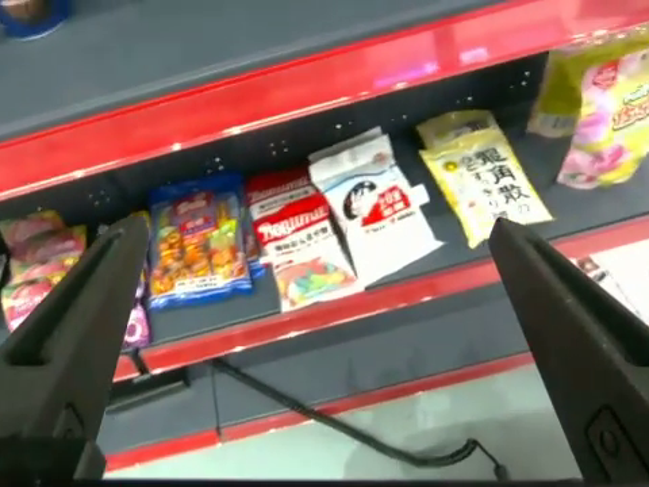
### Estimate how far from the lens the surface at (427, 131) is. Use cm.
79.1 centimeters

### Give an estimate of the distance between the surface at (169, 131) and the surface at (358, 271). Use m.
0.397 meters

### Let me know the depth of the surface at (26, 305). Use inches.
25.6 inches

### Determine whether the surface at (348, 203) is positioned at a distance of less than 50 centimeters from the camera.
no

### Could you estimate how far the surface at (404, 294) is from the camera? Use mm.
671 millimeters

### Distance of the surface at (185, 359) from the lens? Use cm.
63.6 centimeters

